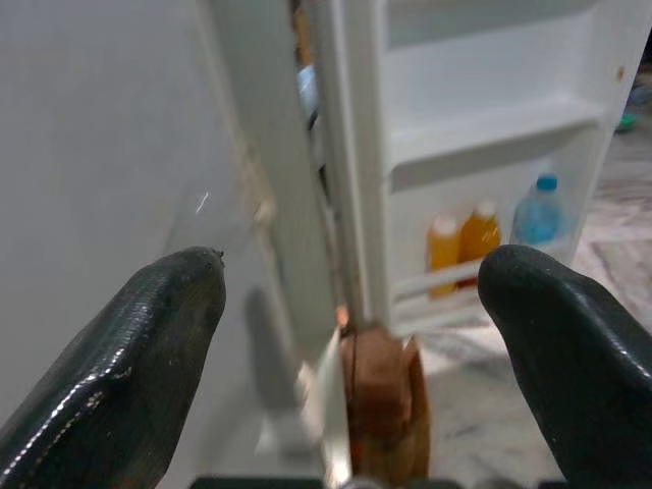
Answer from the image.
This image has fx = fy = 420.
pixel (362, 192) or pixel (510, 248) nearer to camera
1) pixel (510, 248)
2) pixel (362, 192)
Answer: 1) pixel (510, 248)
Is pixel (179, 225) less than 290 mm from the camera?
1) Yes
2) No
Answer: 1) Yes
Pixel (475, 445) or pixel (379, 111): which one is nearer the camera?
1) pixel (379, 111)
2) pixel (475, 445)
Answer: 1) pixel (379, 111)
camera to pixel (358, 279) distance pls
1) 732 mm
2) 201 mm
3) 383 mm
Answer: 1) 732 mm
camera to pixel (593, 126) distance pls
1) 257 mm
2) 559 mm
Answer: 2) 559 mm
